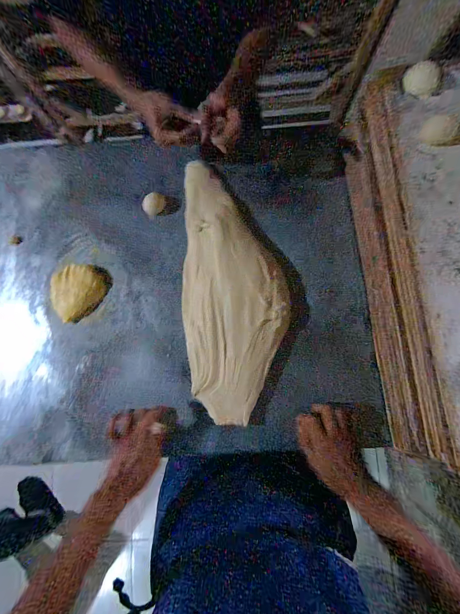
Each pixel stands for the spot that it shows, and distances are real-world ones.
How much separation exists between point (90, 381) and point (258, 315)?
0.33 meters

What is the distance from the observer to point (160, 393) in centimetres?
47.1

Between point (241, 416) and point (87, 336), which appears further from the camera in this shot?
point (87, 336)

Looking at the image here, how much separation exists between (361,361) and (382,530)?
0.774 ft

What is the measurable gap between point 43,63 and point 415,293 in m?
0.79

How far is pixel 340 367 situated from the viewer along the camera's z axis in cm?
47.2

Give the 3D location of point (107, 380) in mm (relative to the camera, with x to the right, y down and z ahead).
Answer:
(-225, 136, 483)

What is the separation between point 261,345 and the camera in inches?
17.95

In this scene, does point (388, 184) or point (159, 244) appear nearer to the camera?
point (388, 184)

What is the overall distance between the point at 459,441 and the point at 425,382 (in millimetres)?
76

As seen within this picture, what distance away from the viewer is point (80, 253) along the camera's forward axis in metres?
0.53

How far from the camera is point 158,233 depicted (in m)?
0.54

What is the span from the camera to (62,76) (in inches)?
20.82

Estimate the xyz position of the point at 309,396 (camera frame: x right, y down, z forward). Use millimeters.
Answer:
(143, 159, 472)

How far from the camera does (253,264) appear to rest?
1.538 feet

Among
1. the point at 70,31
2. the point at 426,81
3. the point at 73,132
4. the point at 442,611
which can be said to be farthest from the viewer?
the point at 73,132

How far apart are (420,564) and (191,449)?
0.34 meters

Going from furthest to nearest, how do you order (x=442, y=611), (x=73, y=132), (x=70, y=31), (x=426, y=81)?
(x=73, y=132), (x=70, y=31), (x=426, y=81), (x=442, y=611)

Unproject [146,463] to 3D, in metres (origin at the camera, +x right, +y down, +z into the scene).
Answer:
(-0.139, 0.260, 0.438)

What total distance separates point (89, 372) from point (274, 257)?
406 mm

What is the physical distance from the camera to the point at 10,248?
1.779ft

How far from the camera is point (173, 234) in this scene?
530 millimetres
